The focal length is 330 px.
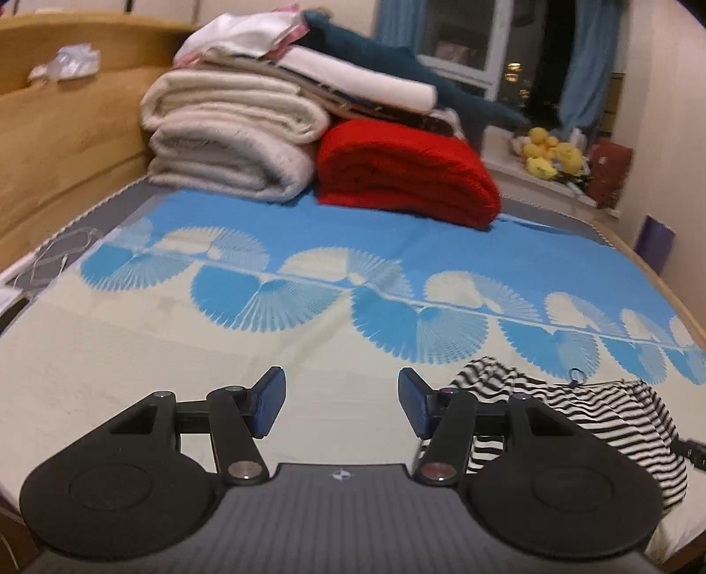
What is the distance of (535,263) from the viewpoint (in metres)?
0.845

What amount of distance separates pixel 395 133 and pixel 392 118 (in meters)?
0.082

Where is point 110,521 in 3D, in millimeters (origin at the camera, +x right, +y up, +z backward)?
(-42, -40, -36)

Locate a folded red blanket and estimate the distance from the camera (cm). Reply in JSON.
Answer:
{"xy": [406, 172], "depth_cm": 85.3}

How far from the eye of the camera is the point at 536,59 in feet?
5.057

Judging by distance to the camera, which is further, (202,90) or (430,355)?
(202,90)

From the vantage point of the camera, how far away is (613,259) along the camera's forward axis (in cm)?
100.6

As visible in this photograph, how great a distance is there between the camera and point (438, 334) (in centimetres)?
55.2

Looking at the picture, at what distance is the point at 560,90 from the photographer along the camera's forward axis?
1.543 metres

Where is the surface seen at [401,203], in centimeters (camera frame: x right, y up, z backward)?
(16.3, 26.9, -92.4)

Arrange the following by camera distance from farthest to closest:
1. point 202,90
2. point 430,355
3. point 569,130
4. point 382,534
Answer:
point 569,130
point 202,90
point 430,355
point 382,534

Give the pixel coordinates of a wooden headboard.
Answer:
[66, 133]

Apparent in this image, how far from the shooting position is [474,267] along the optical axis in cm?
76.6

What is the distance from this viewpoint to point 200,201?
33.37 inches

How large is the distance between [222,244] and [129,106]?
63.9cm

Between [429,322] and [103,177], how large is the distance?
38.82 inches

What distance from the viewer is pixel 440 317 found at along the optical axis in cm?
58.9

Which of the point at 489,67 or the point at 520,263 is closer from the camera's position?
the point at 520,263

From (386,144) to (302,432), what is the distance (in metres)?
0.737
